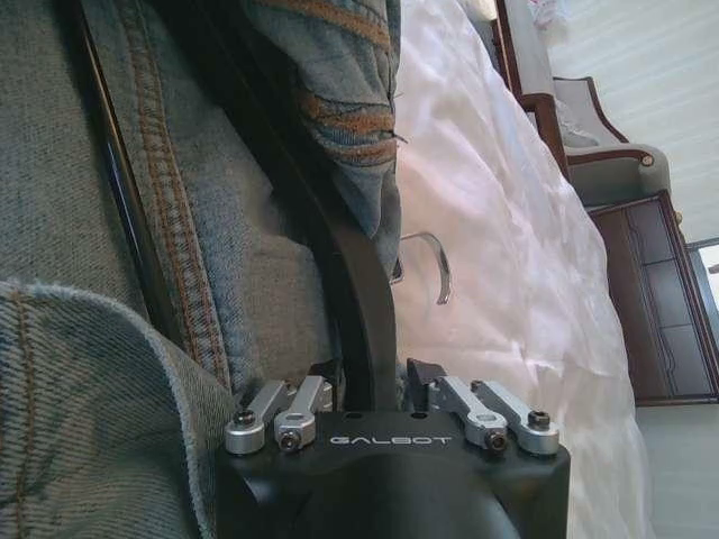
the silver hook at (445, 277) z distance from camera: 14.3 in
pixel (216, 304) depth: 7.1 in
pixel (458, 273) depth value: 15.0 in
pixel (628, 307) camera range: 98.1 in
